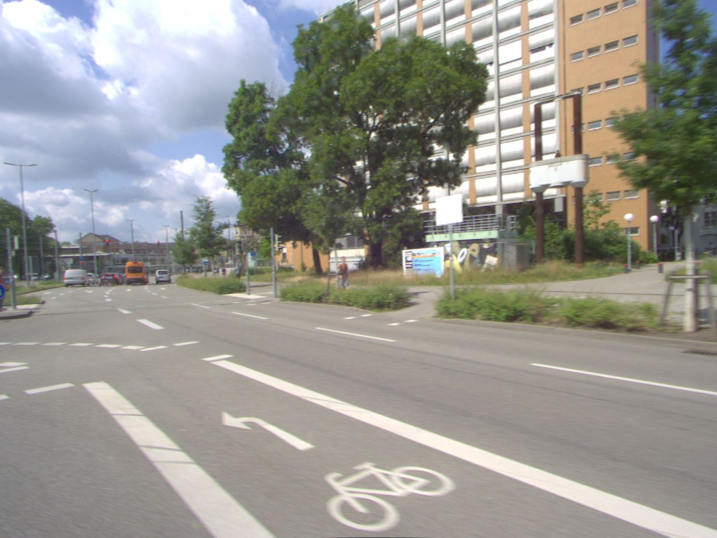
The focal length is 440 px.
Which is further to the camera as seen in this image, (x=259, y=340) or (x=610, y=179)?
(x=610, y=179)

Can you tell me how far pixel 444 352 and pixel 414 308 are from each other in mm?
7438

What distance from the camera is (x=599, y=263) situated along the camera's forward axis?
28.3 metres

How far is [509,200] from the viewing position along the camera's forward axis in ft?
168

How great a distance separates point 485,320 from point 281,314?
7007 mm

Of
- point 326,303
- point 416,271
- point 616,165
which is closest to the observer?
point 616,165

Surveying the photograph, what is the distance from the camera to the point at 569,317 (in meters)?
9.46

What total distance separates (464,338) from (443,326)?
1.85m

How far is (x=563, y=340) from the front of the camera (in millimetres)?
8794

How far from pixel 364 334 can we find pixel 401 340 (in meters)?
1.23

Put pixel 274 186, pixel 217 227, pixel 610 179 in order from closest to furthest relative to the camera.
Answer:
pixel 274 186
pixel 217 227
pixel 610 179

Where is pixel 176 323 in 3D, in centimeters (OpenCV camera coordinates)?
(-536, 154, 1316)

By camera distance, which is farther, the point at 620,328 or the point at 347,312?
the point at 347,312

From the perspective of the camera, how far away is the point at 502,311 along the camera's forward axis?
10897mm

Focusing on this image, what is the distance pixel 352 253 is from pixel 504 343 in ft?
139

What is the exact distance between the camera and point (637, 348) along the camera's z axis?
781cm

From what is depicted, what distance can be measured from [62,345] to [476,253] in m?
20.1

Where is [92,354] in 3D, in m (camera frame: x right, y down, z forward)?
(-4.93, 1.54, 8.34)

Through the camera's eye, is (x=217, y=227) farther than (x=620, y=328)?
Yes

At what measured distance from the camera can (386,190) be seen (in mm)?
30281

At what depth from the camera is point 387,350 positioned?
26.7 feet

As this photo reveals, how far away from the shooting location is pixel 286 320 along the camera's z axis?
43.4 feet

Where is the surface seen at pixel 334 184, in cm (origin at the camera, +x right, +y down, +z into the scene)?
(-95, -318, 1742)
